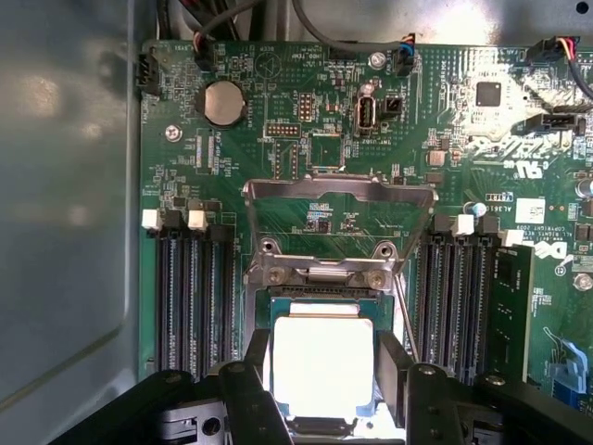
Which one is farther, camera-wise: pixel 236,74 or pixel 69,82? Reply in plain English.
Looking at pixel 236,74 and pixel 69,82, the one further back is pixel 236,74.
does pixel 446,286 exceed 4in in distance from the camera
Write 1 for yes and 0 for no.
1
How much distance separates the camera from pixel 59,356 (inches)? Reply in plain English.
The camera's distance to pixel 59,356 comes out to 5.0in.
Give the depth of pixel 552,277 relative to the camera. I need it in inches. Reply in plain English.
Pixel 552,277 has a depth from the camera of 6.8in.
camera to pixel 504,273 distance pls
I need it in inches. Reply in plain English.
Looking through the camera, pixel 504,273 is about 6.2in away.
